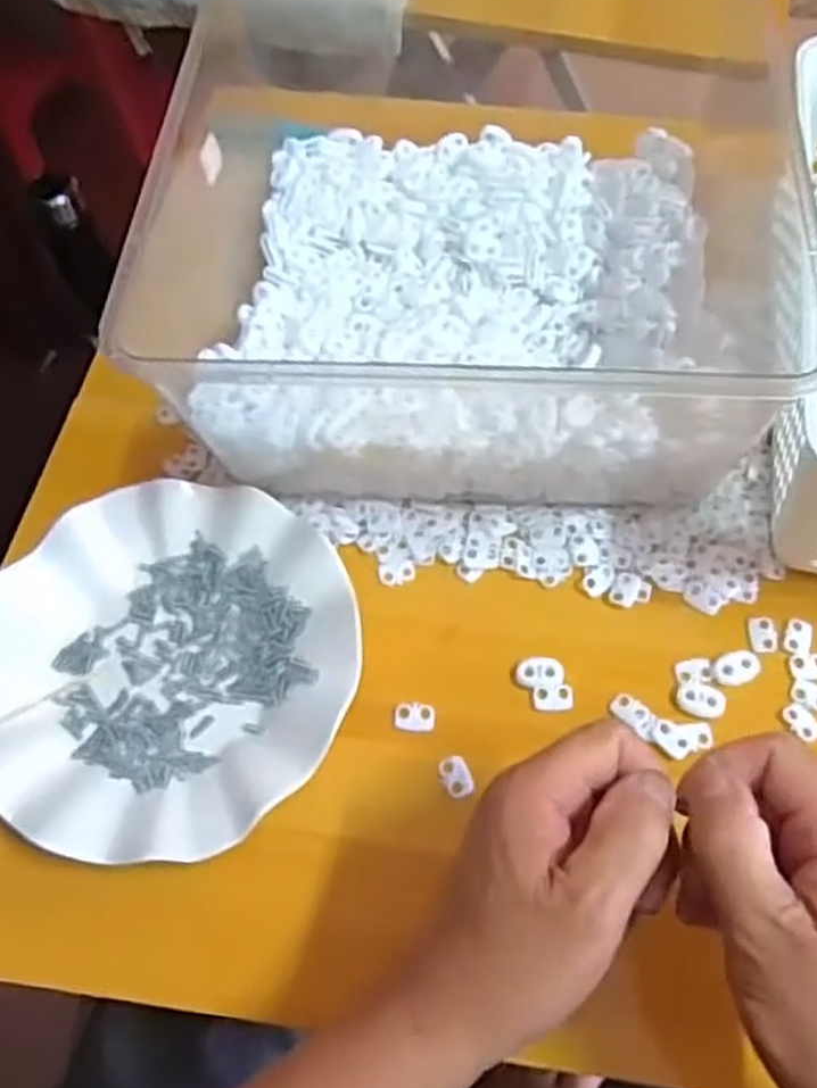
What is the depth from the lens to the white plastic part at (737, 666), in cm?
44.4
